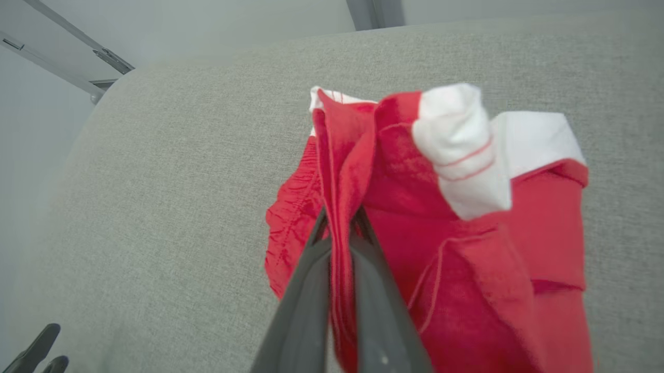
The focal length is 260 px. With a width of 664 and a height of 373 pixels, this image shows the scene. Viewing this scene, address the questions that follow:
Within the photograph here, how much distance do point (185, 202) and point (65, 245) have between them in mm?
214

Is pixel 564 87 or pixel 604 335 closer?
pixel 604 335

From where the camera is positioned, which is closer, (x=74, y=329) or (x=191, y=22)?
(x=74, y=329)

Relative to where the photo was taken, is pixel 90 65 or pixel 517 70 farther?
pixel 90 65

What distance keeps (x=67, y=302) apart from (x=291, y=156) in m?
0.314

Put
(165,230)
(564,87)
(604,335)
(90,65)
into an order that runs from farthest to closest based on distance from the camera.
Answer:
(90,65), (165,230), (564,87), (604,335)

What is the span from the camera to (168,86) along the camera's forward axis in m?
0.348

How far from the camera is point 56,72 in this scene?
689mm

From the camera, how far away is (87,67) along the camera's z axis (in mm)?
819

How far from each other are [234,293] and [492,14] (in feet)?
1.909

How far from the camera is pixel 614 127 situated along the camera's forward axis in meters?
0.152

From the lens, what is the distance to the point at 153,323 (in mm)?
220

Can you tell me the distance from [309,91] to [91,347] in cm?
33.6

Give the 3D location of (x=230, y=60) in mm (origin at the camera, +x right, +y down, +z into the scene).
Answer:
(-128, -161, 322)

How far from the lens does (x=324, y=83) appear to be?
0.808 feet

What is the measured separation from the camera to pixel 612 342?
0.394 ft

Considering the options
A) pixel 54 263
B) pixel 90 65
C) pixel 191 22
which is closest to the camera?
pixel 54 263

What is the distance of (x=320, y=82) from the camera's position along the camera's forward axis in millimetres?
249

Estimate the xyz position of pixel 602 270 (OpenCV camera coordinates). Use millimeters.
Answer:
(145, 44, 131)

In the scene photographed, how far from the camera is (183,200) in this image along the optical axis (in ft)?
0.825

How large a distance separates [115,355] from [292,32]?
66.6 centimetres

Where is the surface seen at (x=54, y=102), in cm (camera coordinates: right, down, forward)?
(-79.6, -24.4, 69.3)

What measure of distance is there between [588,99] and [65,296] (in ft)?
1.732
